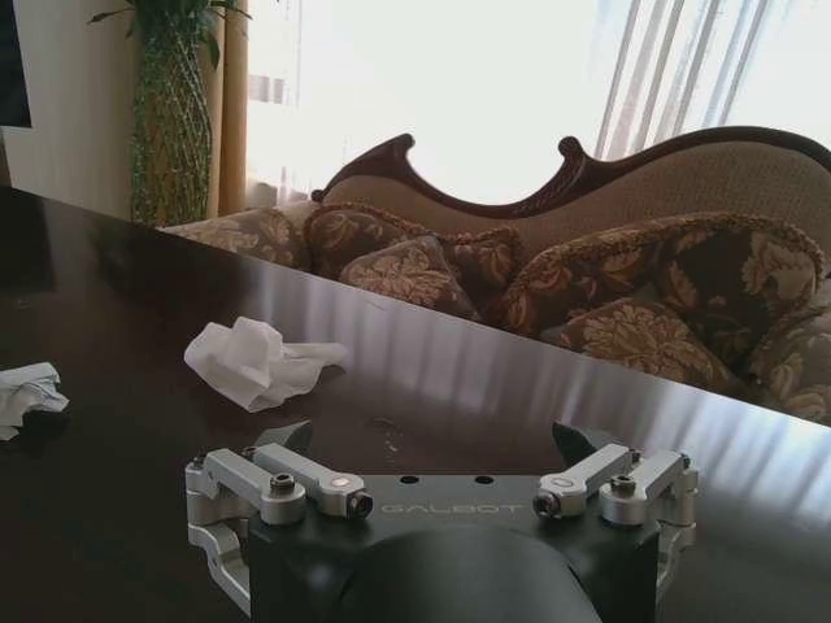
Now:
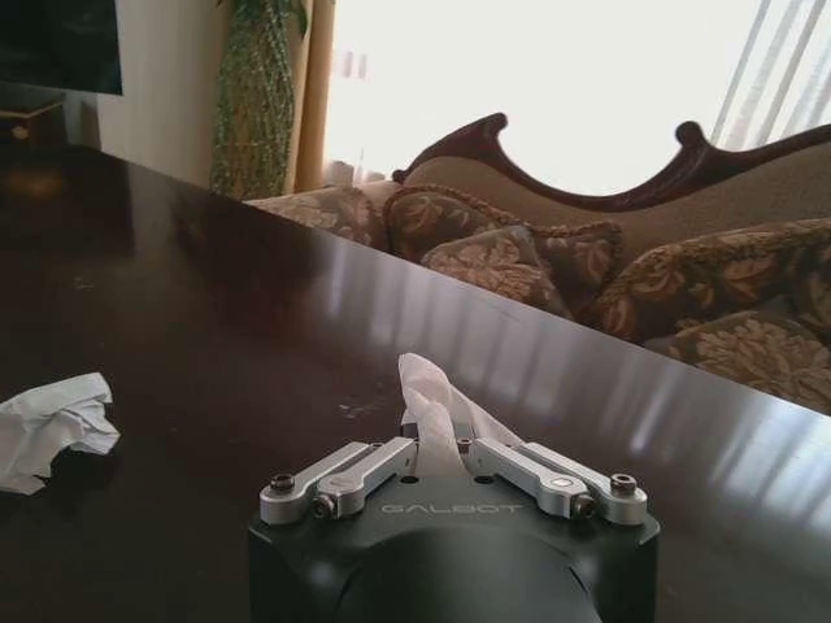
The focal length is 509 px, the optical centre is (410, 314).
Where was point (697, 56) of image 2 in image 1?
[578, 77]
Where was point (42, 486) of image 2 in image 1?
[16, 433]
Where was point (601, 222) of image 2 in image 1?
[500, 228]
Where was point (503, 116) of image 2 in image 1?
[409, 136]
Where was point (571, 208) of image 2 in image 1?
[476, 217]
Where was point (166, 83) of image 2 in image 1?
[78, 113]
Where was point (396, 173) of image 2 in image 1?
[315, 192]
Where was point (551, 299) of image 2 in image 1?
[458, 300]
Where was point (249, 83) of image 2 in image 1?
[165, 113]
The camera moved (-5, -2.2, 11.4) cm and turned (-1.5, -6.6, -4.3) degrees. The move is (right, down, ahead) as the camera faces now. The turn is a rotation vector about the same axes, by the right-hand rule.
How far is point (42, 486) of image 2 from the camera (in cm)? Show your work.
Match in image 1: (16, 433)
Lens distortion: small
Corrected for the turn = (16, 433) rotated by (1.5, 6.6, 4.3) degrees = (98, 385)
Disparity in y = 385 − 486 = -101 px
Pixels from centre = 385 − 314 = 71 px
Depth = (focal length × move down − pixels from centre × move ahead) ÷ disparity = (509 × (-2.2) − 71 × 11.4) ÷ (-101) = (-1119.8 − 809.4) ÷ (-101) = -1929.2 ÷ (-101) = 19.1 cm
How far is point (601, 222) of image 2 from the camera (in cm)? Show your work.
Match in image 1: (500, 228)
Lens distortion: small
Corrected for the turn = (500, 228) rotated by (1.5, 6.6, 4.3) degrees = (570, 221)
Disparity in x = 570 − 601 = -31 px
Pixels from centre = 570 − 410 = 160 px
Depth = (focal length × move right − pixels from centre × move ahead) ÷ disparity = (509 × (-5) − 160 × 11.4) ÷ (-31) = (-2545 − 1824) ÷ (-31) = -4369 ÷ (-31) = 140.9 cm
